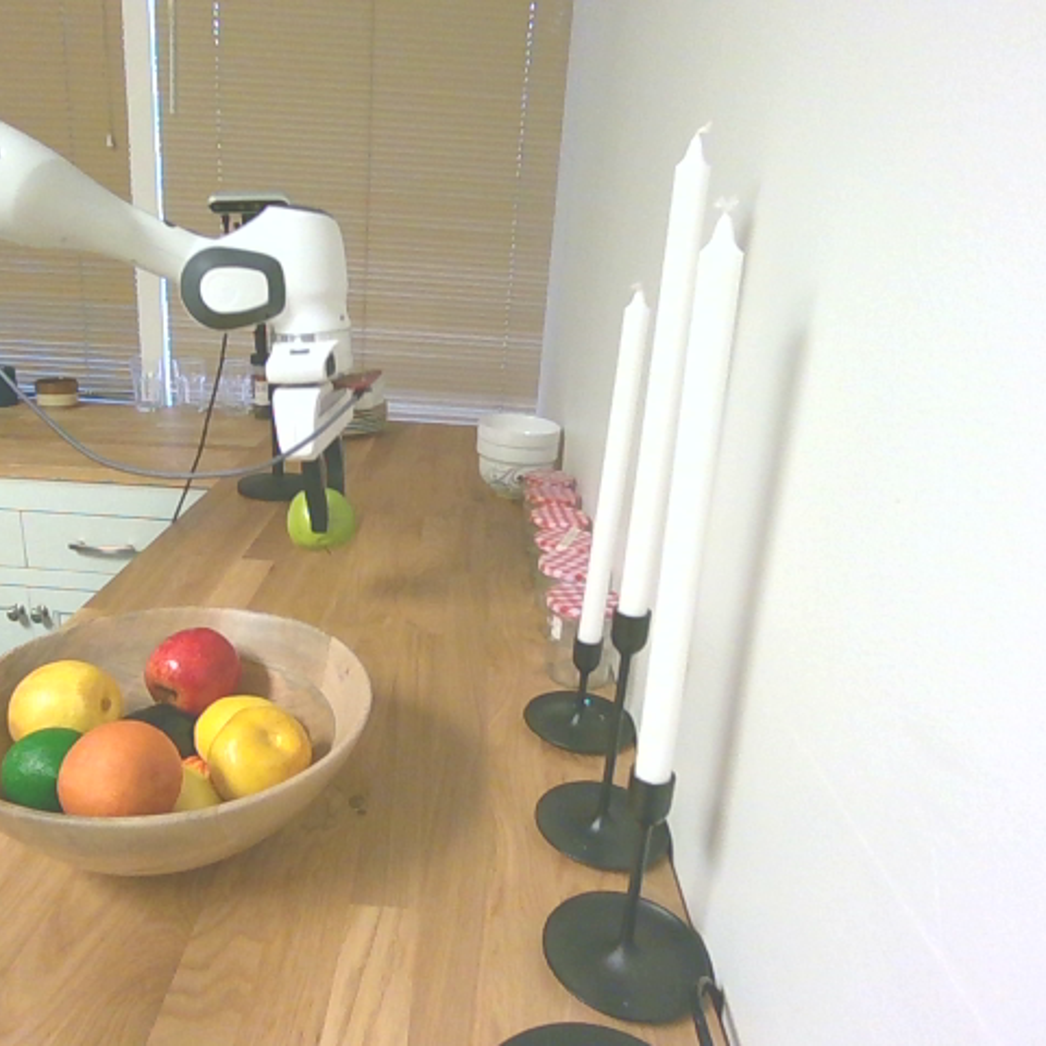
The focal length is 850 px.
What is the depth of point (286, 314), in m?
0.900
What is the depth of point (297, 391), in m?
0.878
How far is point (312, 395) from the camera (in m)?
0.874
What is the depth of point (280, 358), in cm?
89.0
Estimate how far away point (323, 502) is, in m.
0.962
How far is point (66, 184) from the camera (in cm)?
86.0
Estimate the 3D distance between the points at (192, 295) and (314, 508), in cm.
26.3
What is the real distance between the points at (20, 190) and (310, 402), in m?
0.342
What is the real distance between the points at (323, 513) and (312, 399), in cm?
14.9
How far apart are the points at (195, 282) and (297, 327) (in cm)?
11.2
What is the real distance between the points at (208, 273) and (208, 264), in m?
0.009
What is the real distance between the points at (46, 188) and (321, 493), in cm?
41.0
